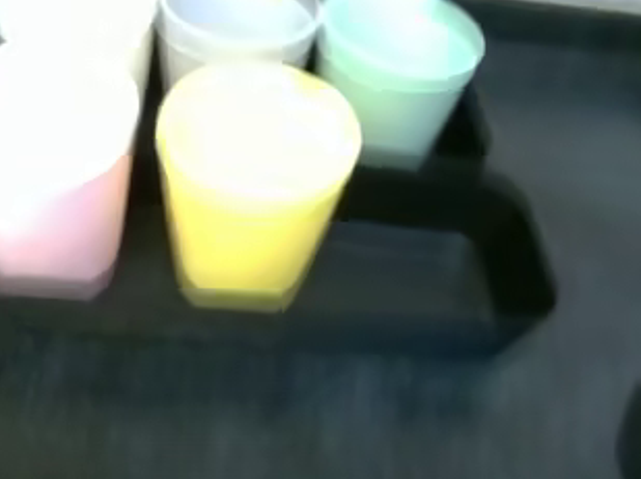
(1) To make the yellow cup seen at x=256, y=123 bump the pink cup seen at x=25, y=123 by a sideways shove, should the shove go rightward or leftward, as the camera sees it?
Solution: Leftward
(2) Using pixel coordinates with the origin at the top-left corner, does the pink cup seen at x=25, y=123 have a larger x value than the yellow cup seen at x=256, y=123?
Solution: No
